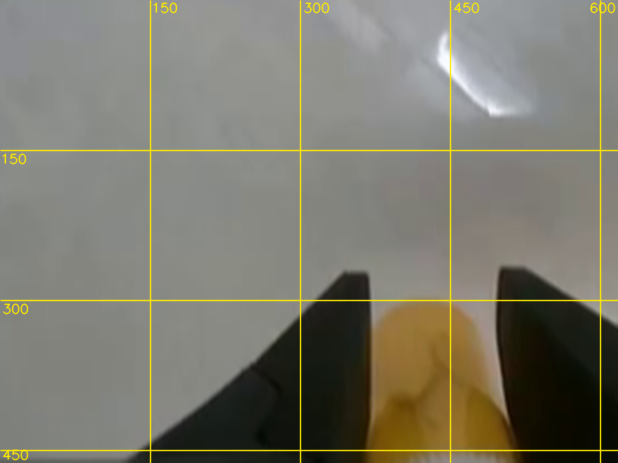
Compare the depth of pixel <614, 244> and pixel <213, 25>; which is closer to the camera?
Pixel <614, 244>.
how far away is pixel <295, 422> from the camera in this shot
About 0.066 metres.
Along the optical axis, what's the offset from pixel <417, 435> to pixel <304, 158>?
About 0.094 metres.
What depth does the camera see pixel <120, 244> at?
About 0.204 metres.
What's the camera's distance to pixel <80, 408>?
About 0.223 metres.
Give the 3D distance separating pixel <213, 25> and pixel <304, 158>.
About 0.040 metres.
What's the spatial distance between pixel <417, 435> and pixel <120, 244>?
About 0.138 metres.
